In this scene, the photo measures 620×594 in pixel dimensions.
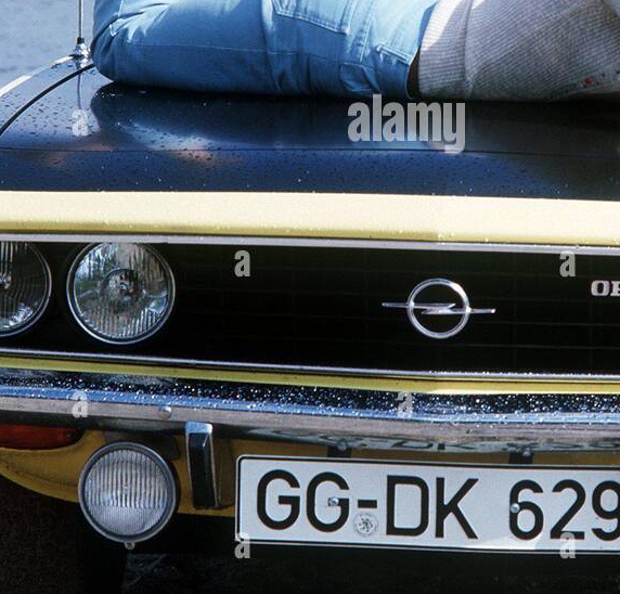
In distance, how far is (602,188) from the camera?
255cm

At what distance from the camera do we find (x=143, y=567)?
3.58 metres

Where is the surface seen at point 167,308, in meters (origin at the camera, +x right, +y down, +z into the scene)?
(-0.24, 0.02, 2.67)

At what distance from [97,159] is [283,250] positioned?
40 cm

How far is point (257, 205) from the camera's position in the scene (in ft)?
8.41

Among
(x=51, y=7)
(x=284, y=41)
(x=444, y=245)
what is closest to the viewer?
(x=444, y=245)

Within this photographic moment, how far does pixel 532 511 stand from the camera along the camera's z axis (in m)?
2.57

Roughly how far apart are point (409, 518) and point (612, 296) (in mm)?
486

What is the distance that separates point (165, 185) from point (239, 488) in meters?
0.51

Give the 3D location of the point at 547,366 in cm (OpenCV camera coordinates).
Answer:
(38, 11, 257)

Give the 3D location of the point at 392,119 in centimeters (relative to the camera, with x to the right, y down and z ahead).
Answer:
(15, -33, 295)

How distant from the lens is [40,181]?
2.69 meters

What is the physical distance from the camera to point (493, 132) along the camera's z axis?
2834mm

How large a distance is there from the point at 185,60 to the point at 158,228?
2.34 ft

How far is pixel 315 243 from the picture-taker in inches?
99.2

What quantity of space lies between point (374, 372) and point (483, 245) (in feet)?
0.95

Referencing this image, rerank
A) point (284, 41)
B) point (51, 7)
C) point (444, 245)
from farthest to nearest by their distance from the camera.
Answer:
point (51, 7)
point (284, 41)
point (444, 245)

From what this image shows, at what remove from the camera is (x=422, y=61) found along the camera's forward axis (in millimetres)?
3018

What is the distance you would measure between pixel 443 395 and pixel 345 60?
0.79m

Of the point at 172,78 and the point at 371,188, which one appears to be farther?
the point at 172,78

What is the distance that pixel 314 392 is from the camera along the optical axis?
2586mm

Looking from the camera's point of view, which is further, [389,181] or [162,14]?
[162,14]
